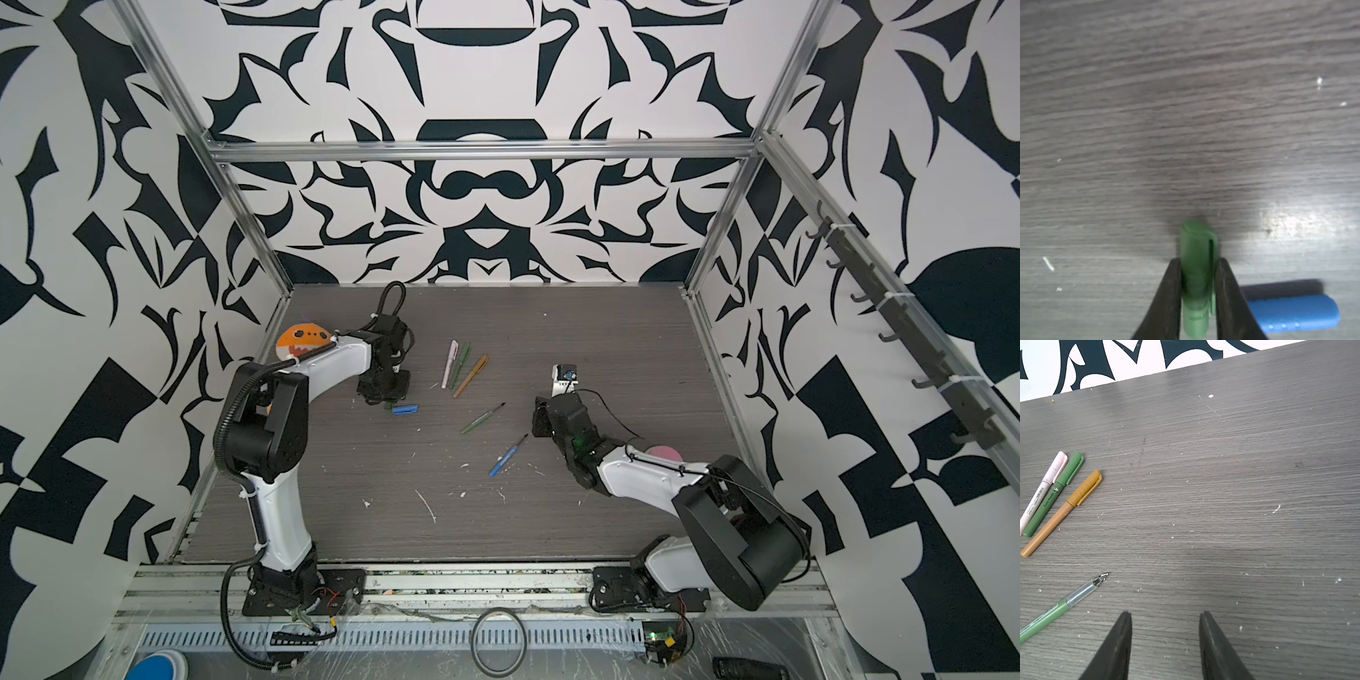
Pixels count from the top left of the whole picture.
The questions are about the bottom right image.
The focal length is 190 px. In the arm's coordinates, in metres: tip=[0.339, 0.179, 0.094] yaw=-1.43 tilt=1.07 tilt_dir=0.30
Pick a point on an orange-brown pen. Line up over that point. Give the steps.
Orange-brown pen: pixel (1059, 516)
Spot straight below the gripper: (1190, 631)
Offset right in the image ≈ -0.159 m
Offset up in the image ≈ 0.124 m
Image right, in the arm's axes = (cos(yaw), sin(yaw)) = (cos(-1.43), sin(-1.43)) = (0.140, -0.990)
Image up, in the arm's axes = (-sin(yaw), cos(yaw)) = (0.990, 0.140)
Move = offset right * image right + offset up * image up = -0.159 * (0.140, -0.990) + 0.124 * (0.990, 0.140) = (0.100, 0.175) m
Target = tip + move = (0.339, 0.179) + (0.100, 0.175) = (0.439, 0.354) m
Length of the move = sqrt(0.100^2 + 0.175^2) = 0.202 m
Lined up to begin with (within 0.02 m)? 0.202 >= 0.02, so no
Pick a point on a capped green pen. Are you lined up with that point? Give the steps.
Capped green pen: pixel (1054, 496)
Spot straight below the gripper: (1190, 631)
Offset right in the image ≈ -0.180 m
Offset up in the image ≈ 0.159 m
Image right, in the arm's axes = (cos(yaw), sin(yaw)) = (cos(-1.43), sin(-1.43)) = (0.140, -0.990)
Image up, in the arm's axes = (-sin(yaw), cos(yaw)) = (0.990, 0.140)
Move = offset right * image right + offset up * image up = -0.180 * (0.140, -0.990) + 0.159 * (0.990, 0.140) = (0.132, 0.200) m
Target = tip + move = (0.339, 0.179) + (0.132, 0.200) = (0.471, 0.379) m
Length of the move = sqrt(0.132^2 + 0.200^2) = 0.240 m
Lined up (within 0.02 m)? 0.240 >= 0.02, so no
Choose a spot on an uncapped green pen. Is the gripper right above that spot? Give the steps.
Uncapped green pen: pixel (1044, 623)
Spot straight below the gripper: (1190, 631)
Offset right in the image ≈ -0.142 m
Offset up in the image ≈ 0.009 m
Image right, in the arm's axes = (cos(yaw), sin(yaw)) = (cos(-1.43), sin(-1.43)) = (0.140, -0.990)
Image up, in the arm's axes = (-sin(yaw), cos(yaw)) = (0.990, 0.140)
Move = offset right * image right + offset up * image up = -0.142 * (0.140, -0.990) + 0.009 * (0.990, 0.140) = (-0.011, 0.142) m
Target = tip + move = (0.339, 0.179) + (-0.011, 0.142) = (0.328, 0.321) m
Length of the move = sqrt((-0.011)^2 + 0.142^2) = 0.142 m
Lined up (within 0.02 m)? 0.142 >= 0.02, so no
